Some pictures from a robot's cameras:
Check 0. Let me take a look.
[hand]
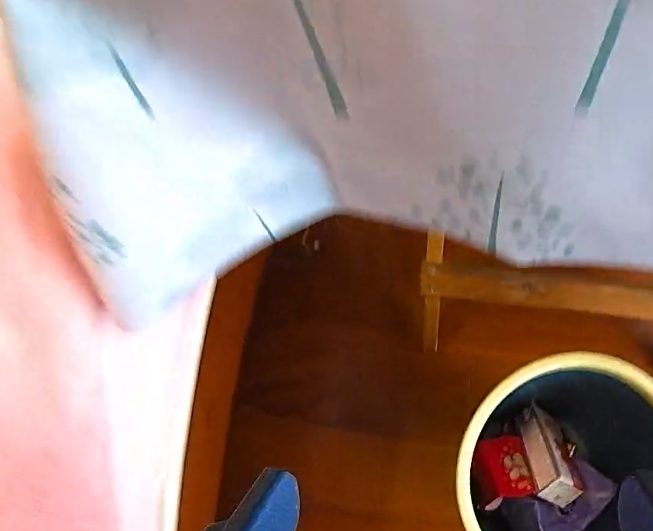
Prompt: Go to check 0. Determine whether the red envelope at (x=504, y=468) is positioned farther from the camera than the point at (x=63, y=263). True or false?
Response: true

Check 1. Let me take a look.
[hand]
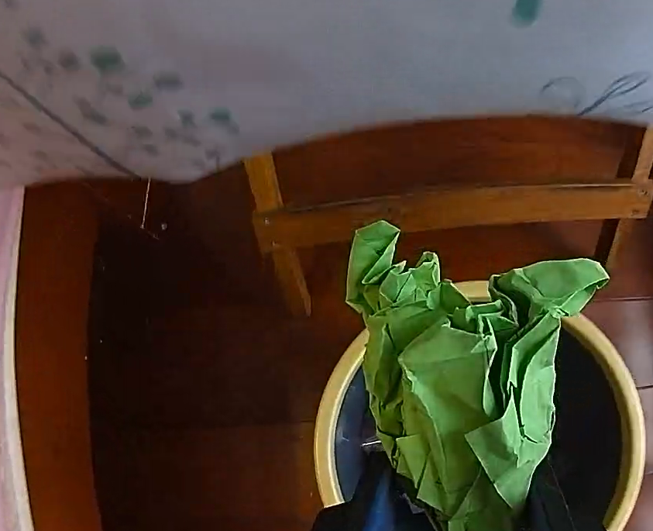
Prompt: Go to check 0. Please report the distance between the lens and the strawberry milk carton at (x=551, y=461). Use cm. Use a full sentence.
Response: The strawberry milk carton at (x=551, y=461) lies at roughly 45.1 cm from the camera.

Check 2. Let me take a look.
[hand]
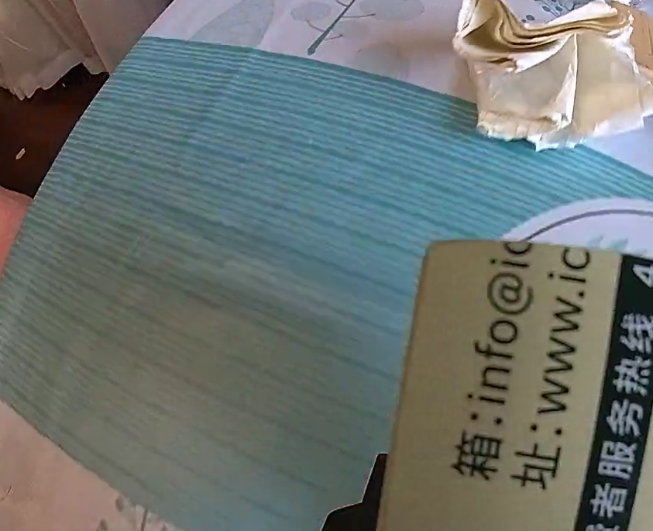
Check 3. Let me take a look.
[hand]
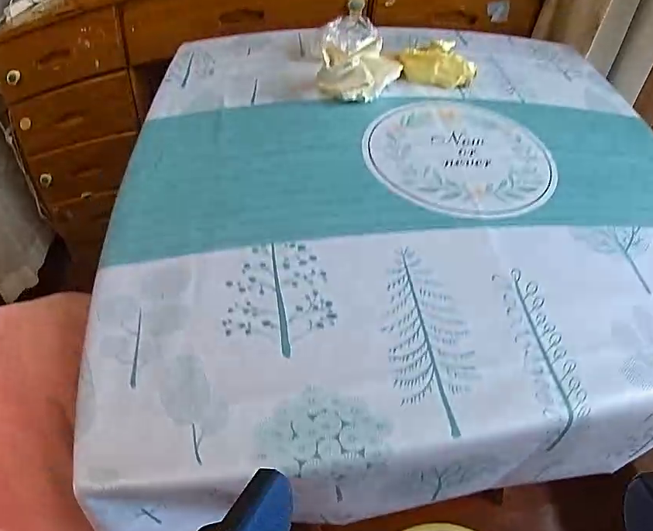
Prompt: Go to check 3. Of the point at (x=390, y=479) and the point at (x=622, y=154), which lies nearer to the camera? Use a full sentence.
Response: Looking at the point at (x=390, y=479) and the point at (x=622, y=154), the camera sits closer to the point at (x=390, y=479).

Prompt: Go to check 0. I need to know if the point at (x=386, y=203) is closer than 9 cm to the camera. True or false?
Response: false

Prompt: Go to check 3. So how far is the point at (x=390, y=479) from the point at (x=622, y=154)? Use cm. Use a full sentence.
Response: The point at (x=390, y=479) and the point at (x=622, y=154) sit about 46.1 cm from each other.

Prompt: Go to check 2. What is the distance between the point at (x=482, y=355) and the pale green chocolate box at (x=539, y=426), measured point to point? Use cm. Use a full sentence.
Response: The actual distance between the point at (x=482, y=355) and the pale green chocolate box at (x=539, y=426) is close to 1.1 cm.

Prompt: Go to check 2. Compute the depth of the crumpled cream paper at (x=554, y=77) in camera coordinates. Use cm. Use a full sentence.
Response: Relative to the camera, the crumpled cream paper at (x=554, y=77) sits at a depth of 19.4 cm.

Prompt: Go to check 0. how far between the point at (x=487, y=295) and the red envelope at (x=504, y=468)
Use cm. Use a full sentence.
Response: The point at (x=487, y=295) and the red envelope at (x=504, y=468) are 20.5 cm apart.

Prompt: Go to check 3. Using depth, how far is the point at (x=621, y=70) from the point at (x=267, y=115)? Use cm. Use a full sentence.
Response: The point at (x=621, y=70) and the point at (x=267, y=115) are 71.5 cm apart.

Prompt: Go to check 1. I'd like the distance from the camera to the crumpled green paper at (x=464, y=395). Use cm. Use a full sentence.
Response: The distance between the lens and the crumpled green paper at (x=464, y=395) is 8.4 cm.

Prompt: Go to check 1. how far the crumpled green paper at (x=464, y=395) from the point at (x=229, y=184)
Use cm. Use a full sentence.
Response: Going straight from the crumpled green paper at (x=464, y=395) to the point at (x=229, y=184) covers 60.4 cm.

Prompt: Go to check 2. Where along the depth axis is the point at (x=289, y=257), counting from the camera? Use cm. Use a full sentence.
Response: The point at (x=289, y=257) has a depth from the camera of 21.5 cm.

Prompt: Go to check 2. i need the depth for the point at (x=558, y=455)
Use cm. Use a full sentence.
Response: As far as I can tell, the point at (x=558, y=455) is 4.8 cm from the camera.

